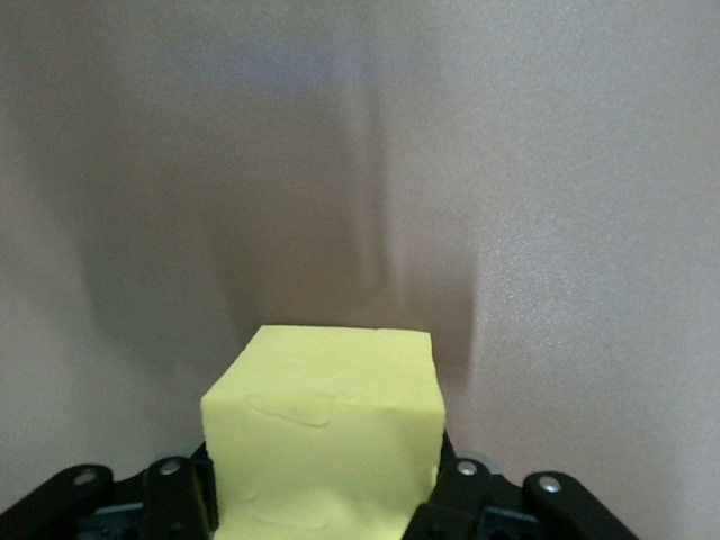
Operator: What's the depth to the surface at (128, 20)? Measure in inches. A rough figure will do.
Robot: 6 in
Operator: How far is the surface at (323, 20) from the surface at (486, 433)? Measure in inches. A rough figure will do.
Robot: 6 in
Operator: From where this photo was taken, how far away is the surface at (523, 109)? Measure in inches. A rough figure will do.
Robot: 6 in
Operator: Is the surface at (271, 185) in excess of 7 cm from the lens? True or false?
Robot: true
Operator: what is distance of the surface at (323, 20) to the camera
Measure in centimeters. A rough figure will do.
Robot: 14 cm
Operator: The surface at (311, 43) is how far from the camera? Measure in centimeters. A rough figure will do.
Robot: 14 cm
